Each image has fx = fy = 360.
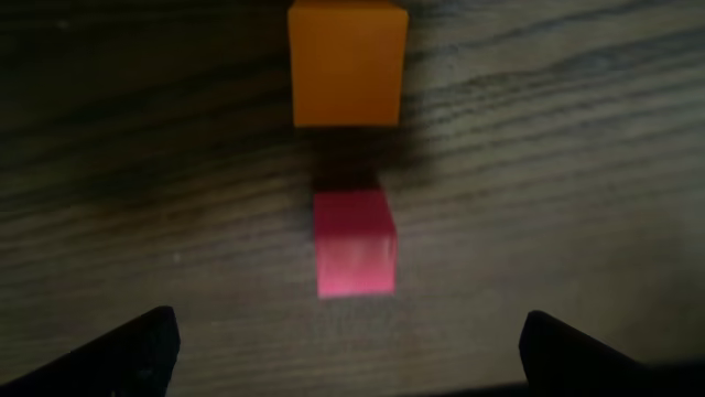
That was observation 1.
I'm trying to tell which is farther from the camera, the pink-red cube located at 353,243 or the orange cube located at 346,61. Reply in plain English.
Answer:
For the pink-red cube located at 353,243 versus the orange cube located at 346,61, the deeper object is the pink-red cube.
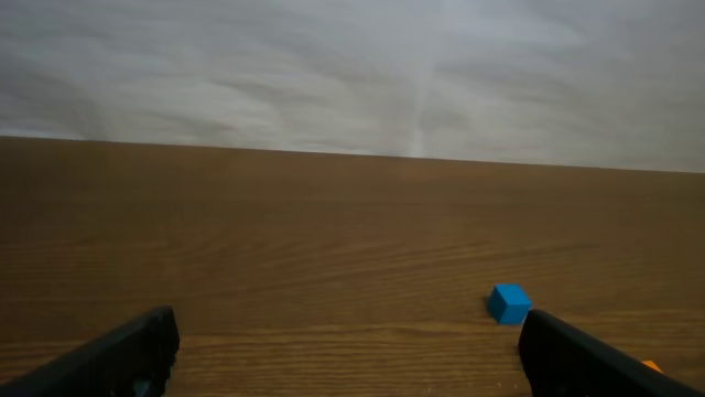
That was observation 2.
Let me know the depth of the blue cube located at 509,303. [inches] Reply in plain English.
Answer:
From the viewpoint of this photo, the blue cube located at 509,303 is 13 inches away.
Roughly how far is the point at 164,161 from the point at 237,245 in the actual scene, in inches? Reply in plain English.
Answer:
The 3D distance between the point at 164,161 and the point at 237,245 comes to 9 inches.
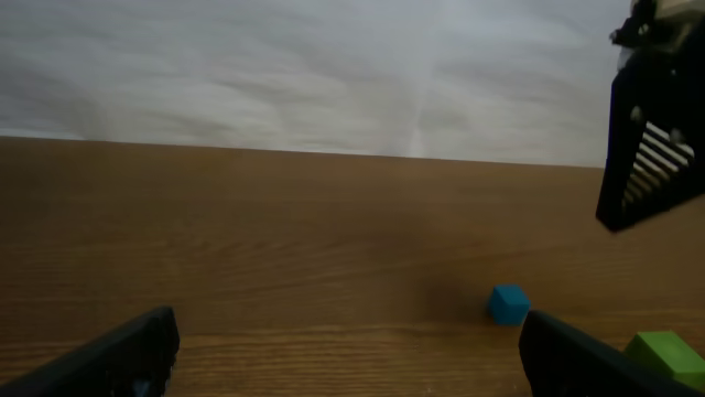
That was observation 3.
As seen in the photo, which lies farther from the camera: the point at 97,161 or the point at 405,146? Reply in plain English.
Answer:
Between the point at 97,161 and the point at 405,146, the more distant from the lens is the point at 405,146.
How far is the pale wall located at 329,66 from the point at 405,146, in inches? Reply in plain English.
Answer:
From the pale wall located at 329,66 to the point at 405,146 it is 8 inches.
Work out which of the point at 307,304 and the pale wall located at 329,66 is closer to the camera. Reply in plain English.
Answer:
Between the pale wall located at 329,66 and the point at 307,304, the nearer to the camera turns out to be the point at 307,304.
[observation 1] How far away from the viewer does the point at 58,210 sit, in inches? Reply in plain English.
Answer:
The depth of the point at 58,210 is 5 inches.
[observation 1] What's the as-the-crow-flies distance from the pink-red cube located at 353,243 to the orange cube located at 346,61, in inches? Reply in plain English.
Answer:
Between the pink-red cube located at 353,243 and the orange cube located at 346,61, the distance is 2 inches.
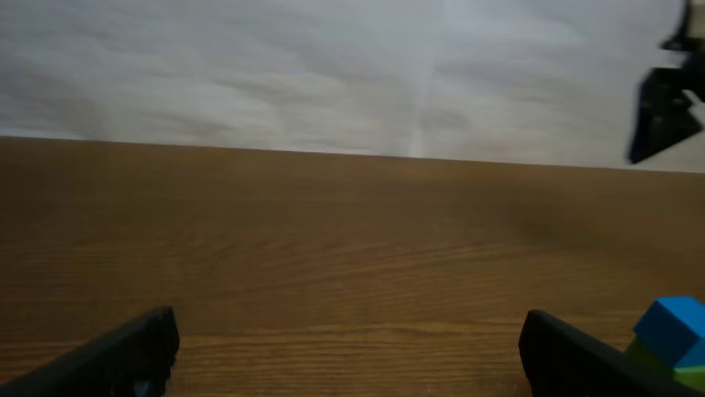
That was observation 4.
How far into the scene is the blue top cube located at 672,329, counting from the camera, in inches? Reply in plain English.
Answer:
The distance between the lens and the blue top cube located at 672,329 is 8 inches.
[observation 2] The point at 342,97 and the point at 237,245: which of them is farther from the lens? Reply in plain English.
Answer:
Seen from the camera, of the point at 342,97 and the point at 237,245 the further one is the point at 342,97.
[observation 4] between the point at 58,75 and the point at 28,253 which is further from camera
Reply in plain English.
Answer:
Between the point at 58,75 and the point at 28,253, the object deeper in the scene is the point at 58,75.
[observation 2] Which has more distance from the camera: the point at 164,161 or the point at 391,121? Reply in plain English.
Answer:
Comparing the point at 391,121 with the point at 164,161, the object at greater depth is the point at 391,121.
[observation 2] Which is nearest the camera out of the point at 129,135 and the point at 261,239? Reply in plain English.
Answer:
For the point at 129,135 versus the point at 261,239, closer to the camera is the point at 261,239.
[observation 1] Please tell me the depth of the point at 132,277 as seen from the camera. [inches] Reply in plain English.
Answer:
As far as I can tell, the point at 132,277 is 6 inches from the camera.
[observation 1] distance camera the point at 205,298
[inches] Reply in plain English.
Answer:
The camera is separated from the point at 205,298 by 6 inches.
